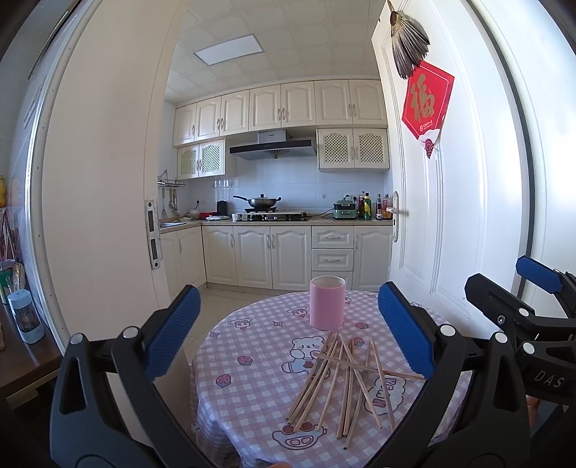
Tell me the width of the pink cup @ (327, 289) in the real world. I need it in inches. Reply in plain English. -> Measured across, the pink cup @ (327, 289) comes to 3.0 inches.
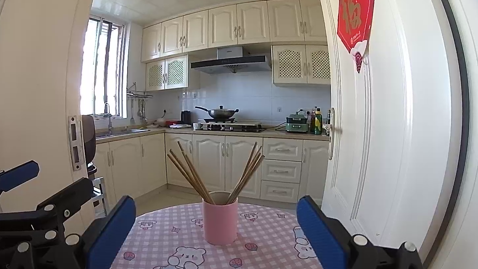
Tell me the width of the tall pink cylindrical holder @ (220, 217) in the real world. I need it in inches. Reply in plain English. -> Measured across, the tall pink cylindrical holder @ (220, 217) comes to 3.0 inches.
